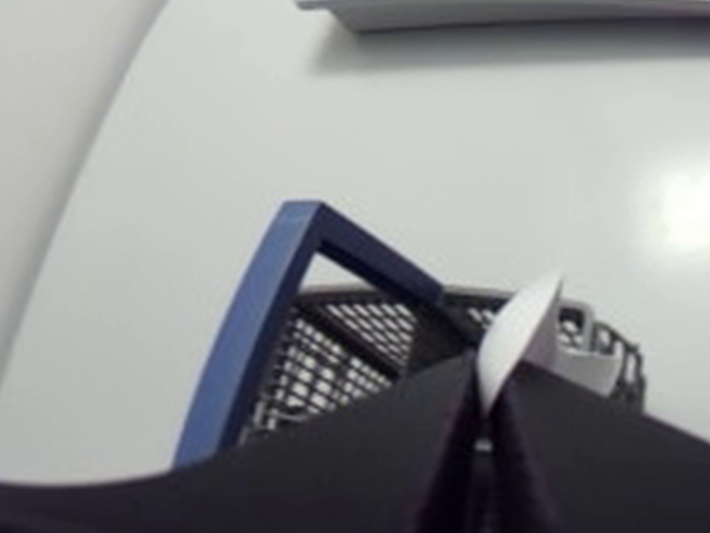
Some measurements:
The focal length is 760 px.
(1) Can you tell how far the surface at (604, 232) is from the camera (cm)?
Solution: 41.7 cm
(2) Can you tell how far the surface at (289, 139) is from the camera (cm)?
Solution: 58.9 cm
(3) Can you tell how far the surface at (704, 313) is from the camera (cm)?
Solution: 36.5 cm
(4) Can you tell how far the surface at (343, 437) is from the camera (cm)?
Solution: 7.2 cm
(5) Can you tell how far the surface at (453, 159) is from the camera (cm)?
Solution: 49.7 cm
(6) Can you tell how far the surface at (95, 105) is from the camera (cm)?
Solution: 77.0 cm
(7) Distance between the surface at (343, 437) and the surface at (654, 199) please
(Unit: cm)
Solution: 38.2 cm
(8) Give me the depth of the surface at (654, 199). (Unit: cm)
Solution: 40.9 cm
